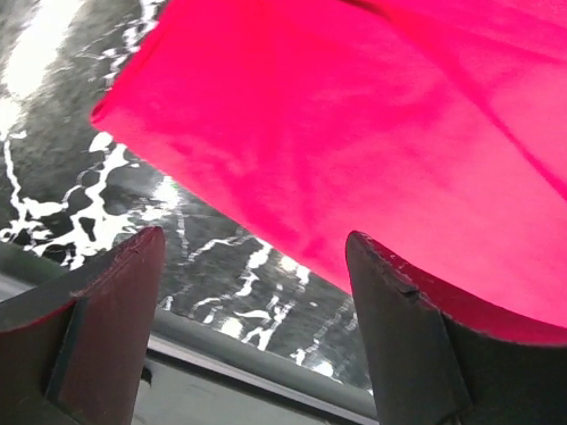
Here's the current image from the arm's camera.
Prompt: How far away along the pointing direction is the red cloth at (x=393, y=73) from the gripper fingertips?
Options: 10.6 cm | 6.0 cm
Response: 10.6 cm

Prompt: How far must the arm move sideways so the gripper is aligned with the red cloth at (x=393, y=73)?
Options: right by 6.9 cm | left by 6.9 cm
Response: right by 6.9 cm

